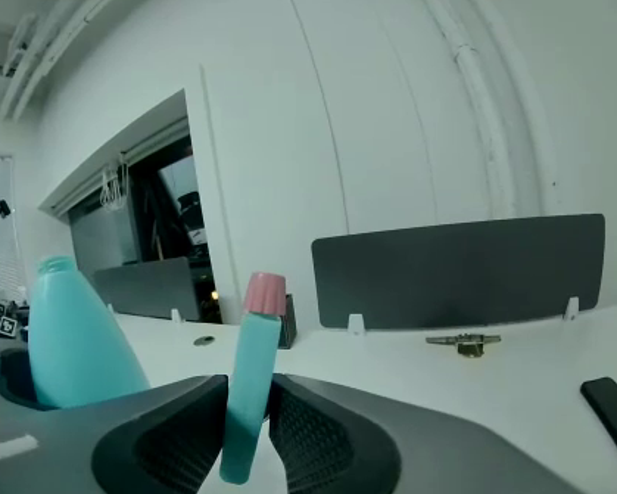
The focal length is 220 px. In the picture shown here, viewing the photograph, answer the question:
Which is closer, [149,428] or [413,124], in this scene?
[149,428]

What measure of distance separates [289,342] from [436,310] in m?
0.352

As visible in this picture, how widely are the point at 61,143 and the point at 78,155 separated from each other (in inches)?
16.61

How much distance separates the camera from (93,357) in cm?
8.2

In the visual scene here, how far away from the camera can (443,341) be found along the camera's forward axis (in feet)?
1.480

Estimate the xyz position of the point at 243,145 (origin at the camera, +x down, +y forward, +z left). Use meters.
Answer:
(-0.394, 0.787, 0.232)

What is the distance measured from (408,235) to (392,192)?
11.60 inches

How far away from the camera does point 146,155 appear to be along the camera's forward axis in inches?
40.62

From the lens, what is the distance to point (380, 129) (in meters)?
0.700

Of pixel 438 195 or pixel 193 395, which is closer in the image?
pixel 193 395

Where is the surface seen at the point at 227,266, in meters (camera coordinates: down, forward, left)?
(0.076, 0.844, 0.322)

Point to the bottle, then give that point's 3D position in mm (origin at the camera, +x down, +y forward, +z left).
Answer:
(78,345), at (58, 77, 130)

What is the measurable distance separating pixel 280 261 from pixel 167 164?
1.114 metres

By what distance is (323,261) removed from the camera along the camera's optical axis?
53.9cm

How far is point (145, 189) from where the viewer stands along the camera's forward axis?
1.226 metres

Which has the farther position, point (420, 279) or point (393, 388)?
point (420, 279)

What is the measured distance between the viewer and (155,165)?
1201 millimetres

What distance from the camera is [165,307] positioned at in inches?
27.92
